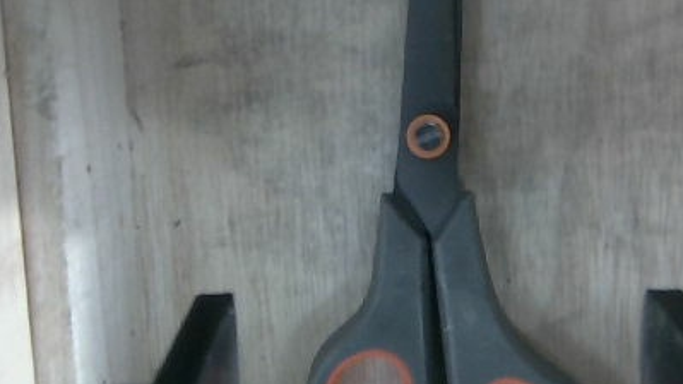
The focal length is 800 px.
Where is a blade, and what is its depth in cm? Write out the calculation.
Pixel: (432, 43)
Edges: (409, 7), (459, 7)
Span in the image = 459 - 409 = 50 px
True span ≈ 1.2 cm
Depth = focal length · true span / span in the image = 800 · 1.2 / 50 = 19.2 cm
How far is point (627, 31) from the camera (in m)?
0.189
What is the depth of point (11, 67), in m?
0.164
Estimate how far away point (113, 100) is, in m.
0.195
